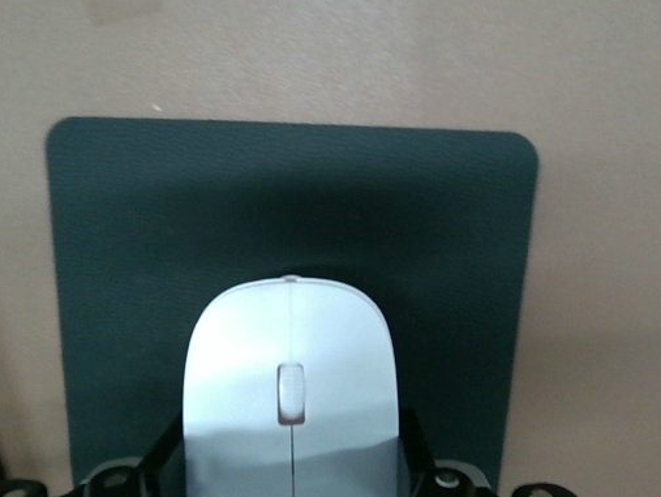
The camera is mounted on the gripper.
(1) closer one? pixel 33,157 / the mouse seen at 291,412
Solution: the mouse seen at 291,412
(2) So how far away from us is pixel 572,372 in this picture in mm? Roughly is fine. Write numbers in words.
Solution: one hundred eighty-four millimetres
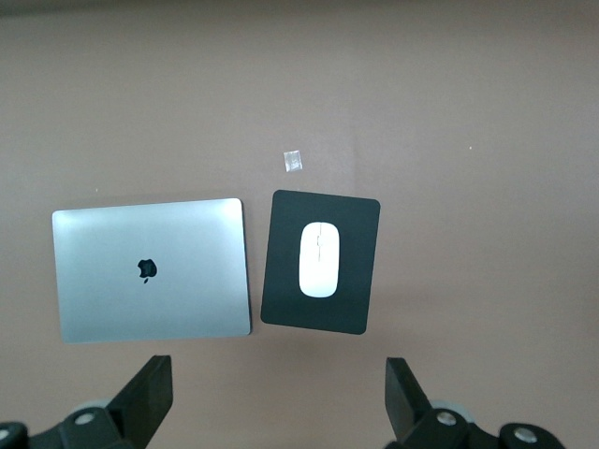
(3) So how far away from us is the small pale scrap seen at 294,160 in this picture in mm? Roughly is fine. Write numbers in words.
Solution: five hundred fifty-two millimetres
